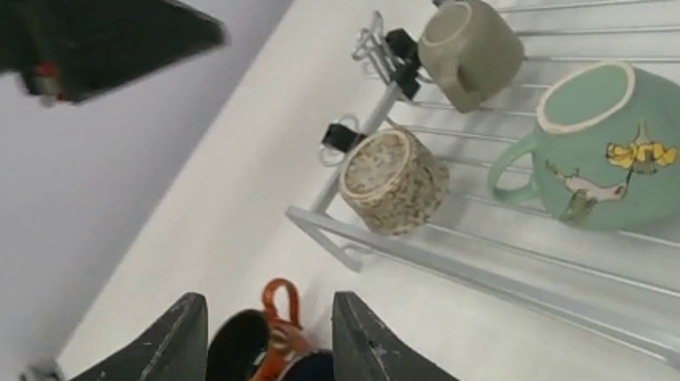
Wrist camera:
i wonder if the speckled beige mug @ column 391, row 178 is wider than 6 cm
yes
For this image, determine the depth of the speckled beige mug @ column 391, row 178. Roughly is fine.
42 cm
